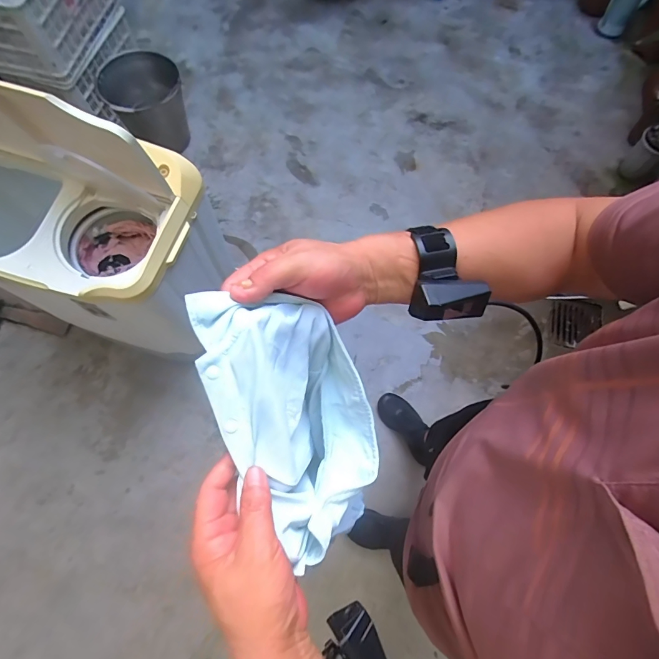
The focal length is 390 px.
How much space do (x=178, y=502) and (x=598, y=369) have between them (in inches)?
54.38

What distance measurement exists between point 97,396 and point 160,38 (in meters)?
1.57

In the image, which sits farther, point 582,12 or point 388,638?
point 582,12

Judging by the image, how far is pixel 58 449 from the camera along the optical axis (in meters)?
1.29

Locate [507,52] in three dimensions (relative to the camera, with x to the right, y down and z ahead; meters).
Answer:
(0.834, -1.300, 1.809)

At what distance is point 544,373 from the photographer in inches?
13.10

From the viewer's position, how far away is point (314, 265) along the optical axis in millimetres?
308

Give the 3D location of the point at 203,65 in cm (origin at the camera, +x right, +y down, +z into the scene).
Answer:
(-55.5, -116.7, 170.1)

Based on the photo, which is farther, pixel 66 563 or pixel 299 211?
pixel 299 211

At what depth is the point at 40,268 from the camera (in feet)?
2.66

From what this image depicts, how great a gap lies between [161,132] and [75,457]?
1188 millimetres

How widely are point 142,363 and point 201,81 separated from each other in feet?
4.11

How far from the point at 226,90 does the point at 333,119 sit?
0.51 meters

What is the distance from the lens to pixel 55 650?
43.19 inches

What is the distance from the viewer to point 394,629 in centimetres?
115.4

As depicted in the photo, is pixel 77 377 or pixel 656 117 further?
pixel 656 117

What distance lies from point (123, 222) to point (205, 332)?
778 mm

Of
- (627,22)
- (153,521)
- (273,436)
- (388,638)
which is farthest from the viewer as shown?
(627,22)

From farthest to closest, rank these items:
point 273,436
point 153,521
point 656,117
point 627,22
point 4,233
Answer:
point 627,22 > point 656,117 > point 153,521 > point 4,233 > point 273,436

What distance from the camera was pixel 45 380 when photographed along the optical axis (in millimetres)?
1330

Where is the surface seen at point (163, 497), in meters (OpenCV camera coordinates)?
(-0.562, 0.568, 1.306)

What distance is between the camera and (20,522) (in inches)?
48.03

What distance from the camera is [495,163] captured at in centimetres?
170.1
